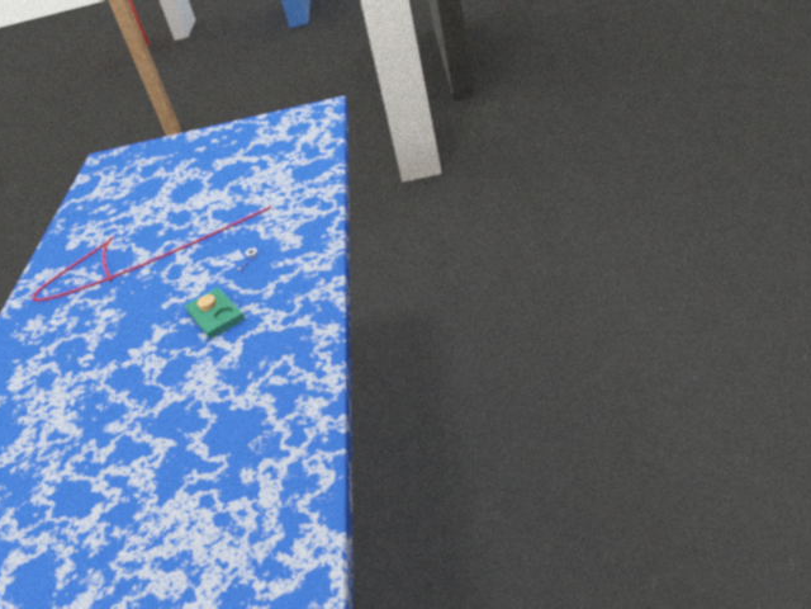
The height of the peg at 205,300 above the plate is 0.8 cm.
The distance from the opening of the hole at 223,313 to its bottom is 0.5 cm.
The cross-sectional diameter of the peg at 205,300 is 2.4 cm.
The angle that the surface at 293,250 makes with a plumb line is 90 degrees.
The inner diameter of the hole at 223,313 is 2.7 cm.
